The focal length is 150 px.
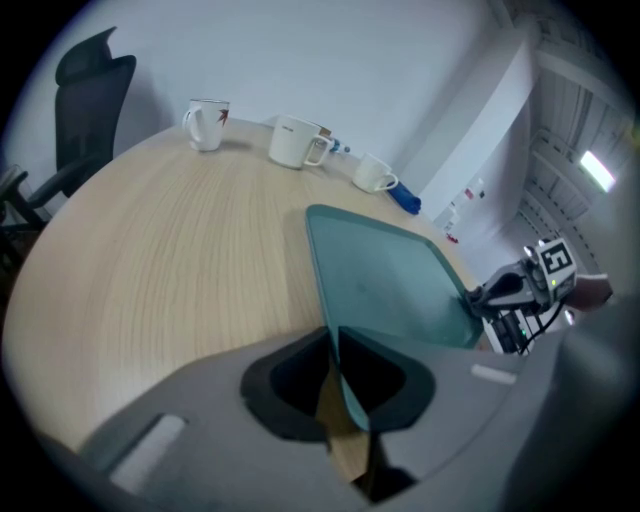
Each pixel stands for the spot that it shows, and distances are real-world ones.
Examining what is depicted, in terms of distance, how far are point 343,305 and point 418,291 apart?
131mm

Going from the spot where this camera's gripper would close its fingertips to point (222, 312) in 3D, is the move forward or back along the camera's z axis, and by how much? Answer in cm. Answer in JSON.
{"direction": "back", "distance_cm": 2.2}

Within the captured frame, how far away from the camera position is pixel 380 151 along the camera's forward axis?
835mm

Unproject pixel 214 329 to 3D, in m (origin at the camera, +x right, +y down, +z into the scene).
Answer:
(-0.069, 0.048, 0.079)

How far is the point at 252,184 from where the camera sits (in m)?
0.198

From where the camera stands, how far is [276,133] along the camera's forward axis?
0.241 meters

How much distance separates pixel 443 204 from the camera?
102.9 centimetres

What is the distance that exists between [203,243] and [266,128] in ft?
2.243

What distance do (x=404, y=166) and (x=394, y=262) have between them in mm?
1132

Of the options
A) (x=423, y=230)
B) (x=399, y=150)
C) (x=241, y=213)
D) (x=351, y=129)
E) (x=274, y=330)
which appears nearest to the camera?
(x=274, y=330)

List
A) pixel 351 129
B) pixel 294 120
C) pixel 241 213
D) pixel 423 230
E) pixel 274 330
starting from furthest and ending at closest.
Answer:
pixel 351 129 → pixel 423 230 → pixel 294 120 → pixel 241 213 → pixel 274 330

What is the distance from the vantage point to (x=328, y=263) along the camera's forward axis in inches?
6.31

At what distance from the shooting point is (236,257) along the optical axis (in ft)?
0.388

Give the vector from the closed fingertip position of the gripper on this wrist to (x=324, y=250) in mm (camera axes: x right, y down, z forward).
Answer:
(-6, -58, 61)

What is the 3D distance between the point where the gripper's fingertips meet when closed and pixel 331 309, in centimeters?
2.6

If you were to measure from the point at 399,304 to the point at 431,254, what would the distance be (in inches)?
8.81

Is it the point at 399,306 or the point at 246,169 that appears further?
the point at 246,169

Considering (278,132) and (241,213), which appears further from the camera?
(278,132)

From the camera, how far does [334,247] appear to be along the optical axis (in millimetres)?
180

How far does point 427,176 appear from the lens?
85.2cm

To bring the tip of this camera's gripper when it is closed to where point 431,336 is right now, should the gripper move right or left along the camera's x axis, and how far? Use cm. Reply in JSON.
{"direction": "right", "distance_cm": 13.1}

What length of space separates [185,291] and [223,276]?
30mm

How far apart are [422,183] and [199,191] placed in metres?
1.206

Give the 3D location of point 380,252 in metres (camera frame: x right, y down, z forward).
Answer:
(0.086, -0.003, 0.217)

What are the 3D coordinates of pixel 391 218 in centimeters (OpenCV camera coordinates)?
(16.9, -8.9, 34.7)

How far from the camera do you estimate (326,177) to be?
340mm

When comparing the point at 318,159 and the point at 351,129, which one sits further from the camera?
the point at 351,129
